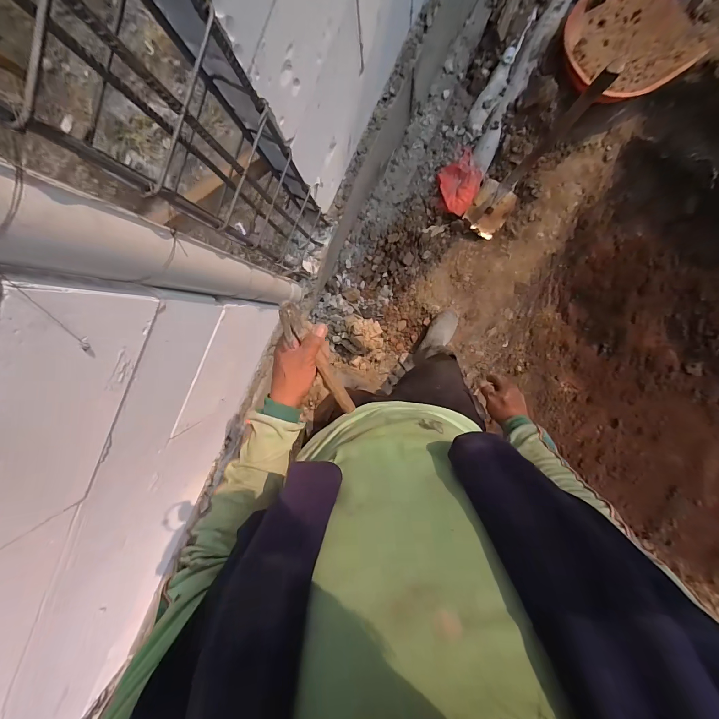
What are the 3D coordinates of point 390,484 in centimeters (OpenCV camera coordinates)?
(2.9, 11.5, 29.7)

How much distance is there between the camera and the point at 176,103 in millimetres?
330

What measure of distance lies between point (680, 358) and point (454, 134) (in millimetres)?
1692

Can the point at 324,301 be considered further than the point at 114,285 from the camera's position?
Yes

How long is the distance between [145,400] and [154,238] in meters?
0.291

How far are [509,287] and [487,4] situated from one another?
967 millimetres

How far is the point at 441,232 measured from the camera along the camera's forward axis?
133.2cm

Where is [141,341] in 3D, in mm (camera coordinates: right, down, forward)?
(-320, -27, 471)

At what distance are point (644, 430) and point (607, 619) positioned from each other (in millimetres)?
2207

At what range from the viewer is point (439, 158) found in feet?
4.231

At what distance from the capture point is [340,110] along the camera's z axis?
751mm

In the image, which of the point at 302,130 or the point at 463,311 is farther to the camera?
the point at 463,311

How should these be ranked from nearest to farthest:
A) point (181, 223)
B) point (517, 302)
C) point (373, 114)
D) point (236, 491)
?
1. point (236, 491)
2. point (181, 223)
3. point (373, 114)
4. point (517, 302)

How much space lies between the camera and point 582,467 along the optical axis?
5.865ft

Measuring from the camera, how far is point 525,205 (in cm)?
125.4

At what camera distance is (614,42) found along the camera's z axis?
109.7 centimetres

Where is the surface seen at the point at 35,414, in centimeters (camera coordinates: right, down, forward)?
(-35.6, 6.0, 35.3)

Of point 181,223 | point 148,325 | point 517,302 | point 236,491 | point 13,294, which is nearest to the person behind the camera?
point 13,294

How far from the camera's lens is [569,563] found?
17.7 cm

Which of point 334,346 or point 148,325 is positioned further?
point 334,346

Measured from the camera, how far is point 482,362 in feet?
4.333

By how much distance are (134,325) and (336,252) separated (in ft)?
3.145

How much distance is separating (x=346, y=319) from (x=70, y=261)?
0.999 m
